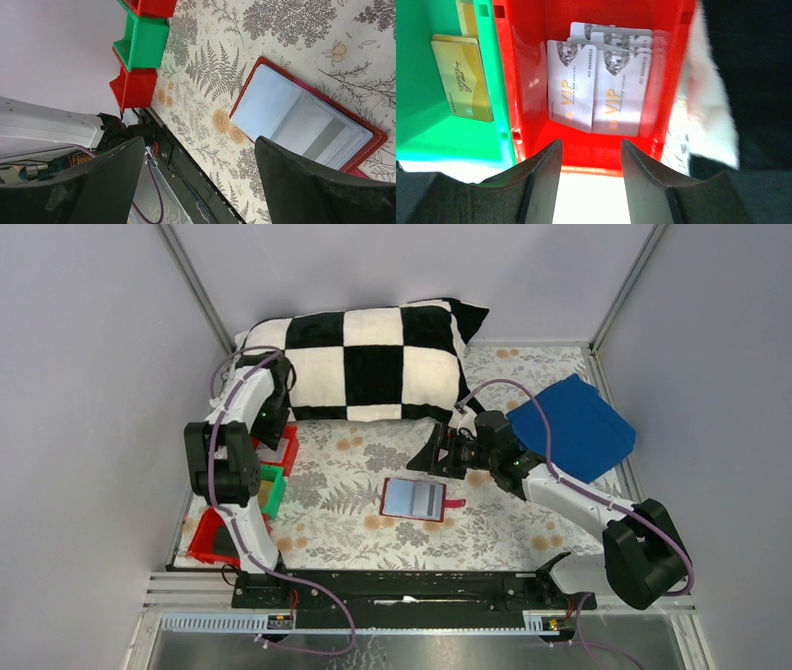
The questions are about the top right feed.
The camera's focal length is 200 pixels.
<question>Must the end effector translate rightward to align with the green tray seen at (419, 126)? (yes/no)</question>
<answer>no</answer>
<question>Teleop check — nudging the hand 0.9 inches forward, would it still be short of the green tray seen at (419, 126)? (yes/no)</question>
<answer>yes</answer>
